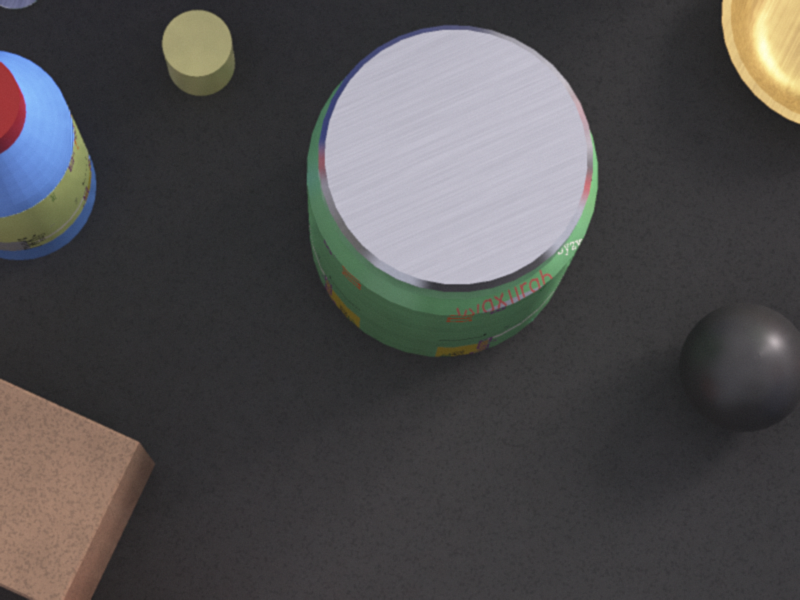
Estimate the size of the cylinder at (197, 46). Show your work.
Actual span ≈ 3.0 cm
Opposite edges: (191, 11), (205, 94)
Apparent span = sqrt((205 - 191)^2 + (94 - 11)^2) = 84 px
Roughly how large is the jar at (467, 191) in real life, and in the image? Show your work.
Actual span ≈ 8.8 cm
Opposite edges: (308, 191), (596, 191)
Apparent span = 596 - 308 = 288 px
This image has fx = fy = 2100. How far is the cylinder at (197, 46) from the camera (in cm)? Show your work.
Depth = focal length * actual span / apparent span = 2100 * 3.0 / 84 = 75.0 cm
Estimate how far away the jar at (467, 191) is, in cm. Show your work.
Depth = focal length * actual span / apparent span = 2100 * 8.8 / 288 = 64.2 cm
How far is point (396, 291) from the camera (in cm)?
63.1
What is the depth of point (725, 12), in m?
0.718
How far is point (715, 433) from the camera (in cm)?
71.1
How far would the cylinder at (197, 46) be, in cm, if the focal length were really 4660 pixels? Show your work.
Depth = focal length * actual span / apparent span = 4660 * 3.0 / 84 = 166.4 cm
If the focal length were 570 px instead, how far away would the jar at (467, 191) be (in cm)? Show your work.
Depth = focal length * actual span / apparent span = 570 * 8.8 / 288 = 17.4 cm
